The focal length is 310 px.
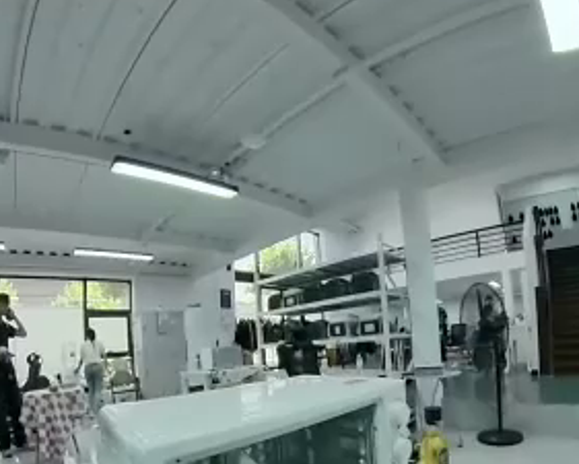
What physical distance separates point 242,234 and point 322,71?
11.258 ft

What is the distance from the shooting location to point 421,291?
3.195 meters

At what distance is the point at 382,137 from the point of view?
3.078m

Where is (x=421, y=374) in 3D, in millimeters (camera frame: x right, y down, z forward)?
(1075, 1136, 2205)

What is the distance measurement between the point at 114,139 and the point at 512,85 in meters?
3.420

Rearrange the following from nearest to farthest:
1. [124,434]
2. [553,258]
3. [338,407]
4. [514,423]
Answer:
1. [124,434]
2. [338,407]
3. [514,423]
4. [553,258]

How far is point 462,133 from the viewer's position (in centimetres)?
289.1

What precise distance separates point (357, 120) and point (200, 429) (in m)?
2.956

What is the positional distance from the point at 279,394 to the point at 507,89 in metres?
2.955

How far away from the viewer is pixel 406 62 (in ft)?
7.279

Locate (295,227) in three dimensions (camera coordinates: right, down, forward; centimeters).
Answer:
(8.7, -6.4, 473.6)

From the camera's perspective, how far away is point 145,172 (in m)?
2.760

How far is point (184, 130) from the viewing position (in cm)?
295.7

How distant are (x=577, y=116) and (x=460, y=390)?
3026 mm

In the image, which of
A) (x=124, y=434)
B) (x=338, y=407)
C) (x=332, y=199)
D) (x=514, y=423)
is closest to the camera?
(x=124, y=434)

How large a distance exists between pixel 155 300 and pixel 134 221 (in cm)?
181.7

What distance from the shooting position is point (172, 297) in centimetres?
585.8

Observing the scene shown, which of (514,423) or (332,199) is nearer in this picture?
(514,423)

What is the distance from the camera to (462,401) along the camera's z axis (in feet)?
8.204

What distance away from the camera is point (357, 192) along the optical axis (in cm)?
395.3

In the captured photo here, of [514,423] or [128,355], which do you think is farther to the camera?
[128,355]

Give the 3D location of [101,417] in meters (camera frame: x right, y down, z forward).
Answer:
(-0.272, 0.231, 0.358)

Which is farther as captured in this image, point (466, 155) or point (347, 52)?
point (466, 155)
